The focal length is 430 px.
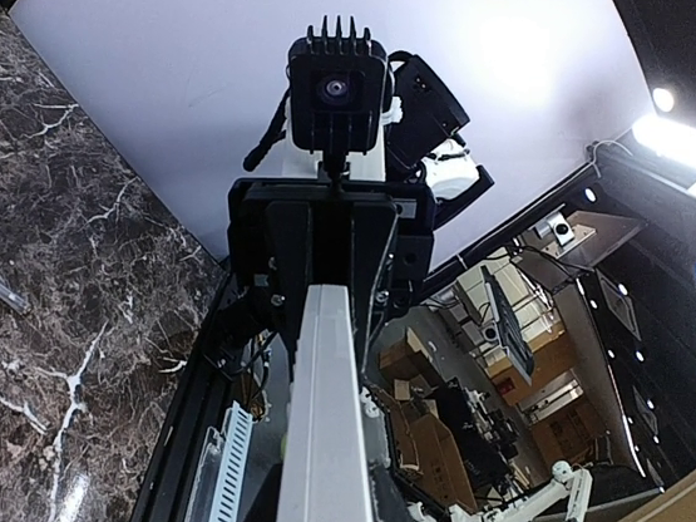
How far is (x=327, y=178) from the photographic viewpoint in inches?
8.86

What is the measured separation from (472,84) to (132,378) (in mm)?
704

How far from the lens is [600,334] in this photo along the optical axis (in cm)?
547.0

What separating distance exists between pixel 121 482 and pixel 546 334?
20.277 feet

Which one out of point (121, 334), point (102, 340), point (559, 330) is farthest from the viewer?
point (559, 330)

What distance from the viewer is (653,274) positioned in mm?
3796

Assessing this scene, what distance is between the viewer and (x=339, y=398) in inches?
3.47

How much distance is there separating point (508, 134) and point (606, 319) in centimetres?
569.1

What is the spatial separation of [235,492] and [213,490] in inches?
1.33

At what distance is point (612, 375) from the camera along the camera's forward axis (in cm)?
526.6

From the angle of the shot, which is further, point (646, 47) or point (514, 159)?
point (646, 47)

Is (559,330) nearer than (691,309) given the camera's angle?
No

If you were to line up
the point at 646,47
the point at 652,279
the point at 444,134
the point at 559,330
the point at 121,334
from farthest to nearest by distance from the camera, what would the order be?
the point at 559,330
the point at 652,279
the point at 646,47
the point at 121,334
the point at 444,134

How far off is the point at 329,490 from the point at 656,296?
200.19 inches

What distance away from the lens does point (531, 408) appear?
5.263m

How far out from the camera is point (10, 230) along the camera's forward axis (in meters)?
0.367

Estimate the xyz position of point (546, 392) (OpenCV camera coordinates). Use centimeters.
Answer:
(271.2, 177.7, 527.5)

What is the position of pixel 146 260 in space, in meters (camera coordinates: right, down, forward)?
(-0.289, 0.000, 0.571)

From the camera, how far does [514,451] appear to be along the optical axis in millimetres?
3618

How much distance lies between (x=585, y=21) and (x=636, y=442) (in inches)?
239.31

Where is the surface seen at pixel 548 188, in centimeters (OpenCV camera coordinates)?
(40.7, -14.2, 79.9)

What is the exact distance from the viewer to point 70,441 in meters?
0.310

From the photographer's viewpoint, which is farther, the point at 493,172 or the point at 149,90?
the point at 493,172
